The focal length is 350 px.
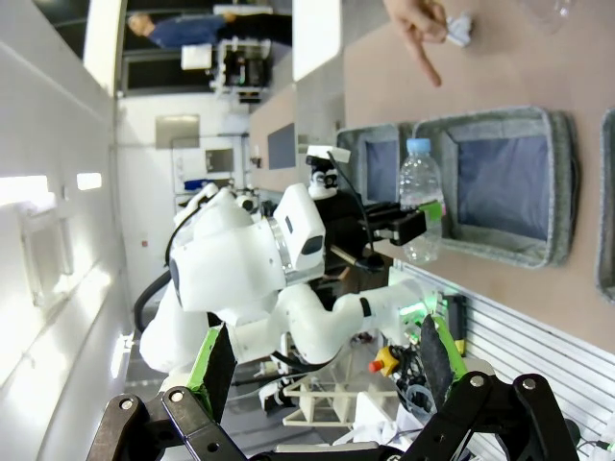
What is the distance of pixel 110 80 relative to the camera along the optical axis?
4756 millimetres

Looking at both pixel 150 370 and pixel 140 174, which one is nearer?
pixel 150 370

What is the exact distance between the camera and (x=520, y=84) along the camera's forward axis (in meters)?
0.45

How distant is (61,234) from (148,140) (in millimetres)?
3240

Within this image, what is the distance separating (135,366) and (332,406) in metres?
3.05

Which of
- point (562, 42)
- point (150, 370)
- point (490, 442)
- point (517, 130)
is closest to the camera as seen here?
point (562, 42)

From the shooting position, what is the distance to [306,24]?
5.174 ft

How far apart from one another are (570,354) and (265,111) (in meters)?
2.24

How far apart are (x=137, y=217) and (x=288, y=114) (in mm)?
4806

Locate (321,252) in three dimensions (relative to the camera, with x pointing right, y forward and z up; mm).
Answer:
(16, 374, -13)

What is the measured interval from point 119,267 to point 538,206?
5860 millimetres

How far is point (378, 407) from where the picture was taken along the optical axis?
3.529ft

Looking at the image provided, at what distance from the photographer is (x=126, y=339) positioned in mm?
4686

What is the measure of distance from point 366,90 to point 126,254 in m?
5.95

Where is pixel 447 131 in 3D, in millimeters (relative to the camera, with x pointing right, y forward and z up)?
(265, 608, 206)

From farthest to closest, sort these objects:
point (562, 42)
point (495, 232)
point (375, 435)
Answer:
point (375, 435)
point (495, 232)
point (562, 42)

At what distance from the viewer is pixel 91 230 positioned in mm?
3849

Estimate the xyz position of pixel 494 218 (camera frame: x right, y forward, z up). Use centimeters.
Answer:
(32.2, 54.6, 3.7)

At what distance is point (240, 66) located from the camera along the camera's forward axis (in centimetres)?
471.4

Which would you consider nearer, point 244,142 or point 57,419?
point 57,419

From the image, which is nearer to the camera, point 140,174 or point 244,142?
point 140,174

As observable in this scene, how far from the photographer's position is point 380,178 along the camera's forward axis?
2.888 feet

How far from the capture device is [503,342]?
0.70 meters
